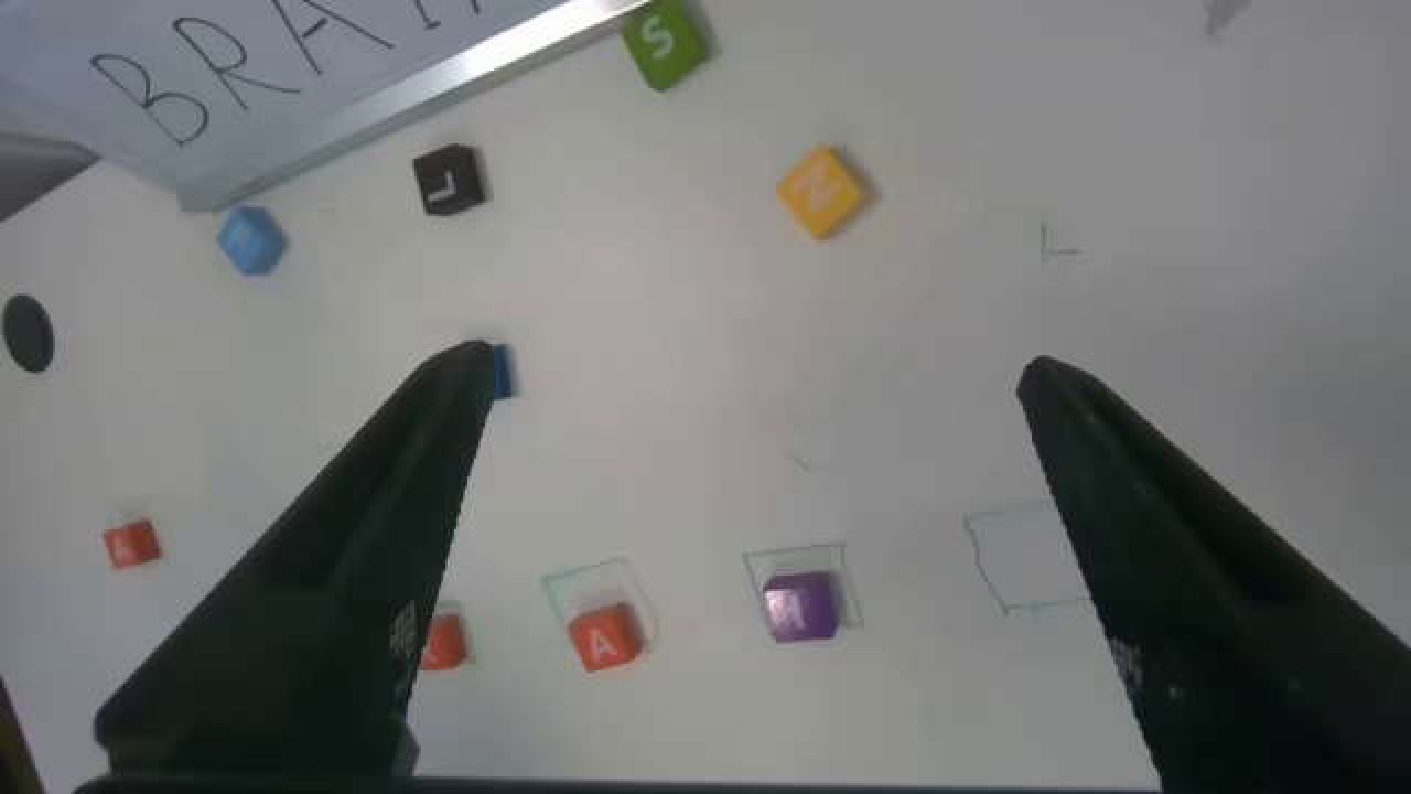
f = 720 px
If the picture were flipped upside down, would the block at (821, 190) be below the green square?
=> no
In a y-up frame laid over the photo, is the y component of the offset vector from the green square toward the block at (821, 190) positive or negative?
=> negative
